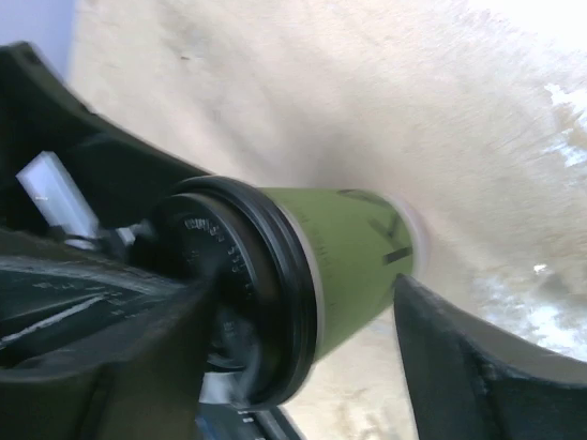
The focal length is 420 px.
Give me the depth of point [277, 139]. Measure in millimeters.
Answer:
The depth at point [277, 139] is 282 mm.
From the camera, how far is point [367, 258] in millimeters?
Answer:
Seen from the camera, point [367, 258] lies at a depth of 163 mm.
What depth would a depth sensor at the camera report for point [535, 229] in millimeters?
Answer:
Relative to the camera, point [535, 229] sits at a depth of 178 mm.
Where along the depth axis is point [400, 405], counting from the camera in millimeters?
Answer:
From where the picture was taken, point [400, 405] is about 238 mm away.
What is the Euclidean distance between point [8, 201] and point [535, 229] in millimeters?
Answer:
Straight-line distance, point [8, 201] to point [535, 229]: 239 mm.
Taking depth into account, what's the distance between point [400, 405] and point [390, 390] in millimeters?
Answer:
The direct distance between point [400, 405] and point [390, 390] works out to 10 mm.
closer one? point [390, 390] / point [3, 198]
Answer:
Between point [390, 390] and point [3, 198], the one closer to the camera is point [3, 198].
